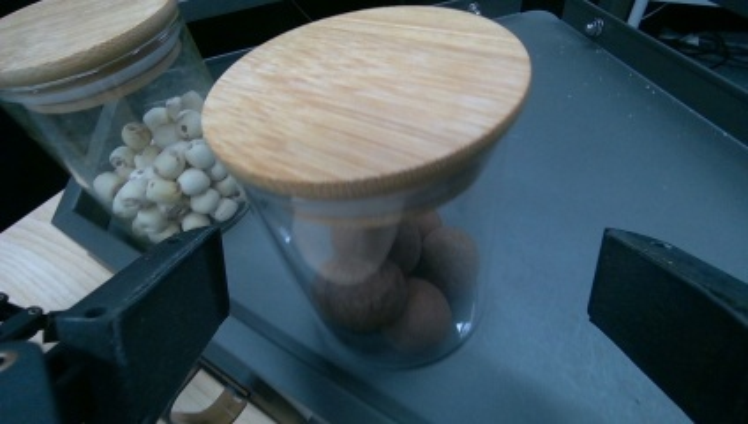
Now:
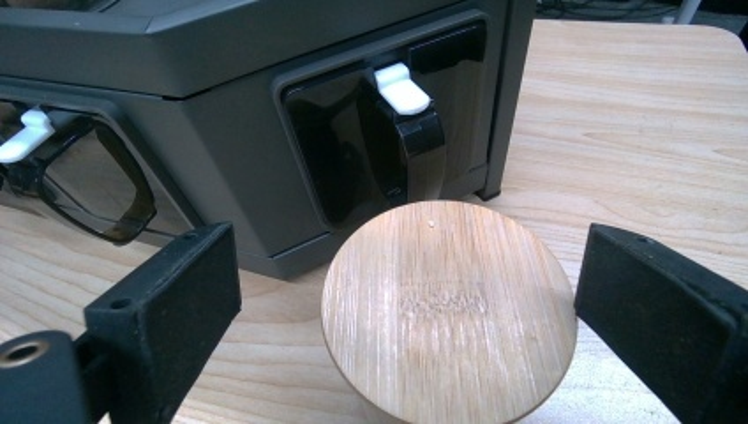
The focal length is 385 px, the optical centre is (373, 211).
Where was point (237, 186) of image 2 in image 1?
out of view
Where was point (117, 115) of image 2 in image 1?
out of view
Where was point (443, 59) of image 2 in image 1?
out of view
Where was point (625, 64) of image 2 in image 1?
out of view
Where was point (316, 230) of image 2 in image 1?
out of view
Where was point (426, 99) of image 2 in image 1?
out of view
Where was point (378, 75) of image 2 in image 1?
out of view
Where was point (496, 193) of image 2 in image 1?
out of view
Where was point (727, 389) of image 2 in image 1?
on the gripper
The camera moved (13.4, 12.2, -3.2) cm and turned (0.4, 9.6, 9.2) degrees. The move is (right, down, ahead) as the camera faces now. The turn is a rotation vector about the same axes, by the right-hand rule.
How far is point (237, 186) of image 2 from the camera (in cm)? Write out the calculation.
Same point in image 1: out of view, so can't triangulate
Depth by eye ≈ 14.8 cm
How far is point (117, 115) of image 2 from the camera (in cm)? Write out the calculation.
Same point in image 1: out of view, so can't triangulate
Depth by eye ≈ 12.9 cm
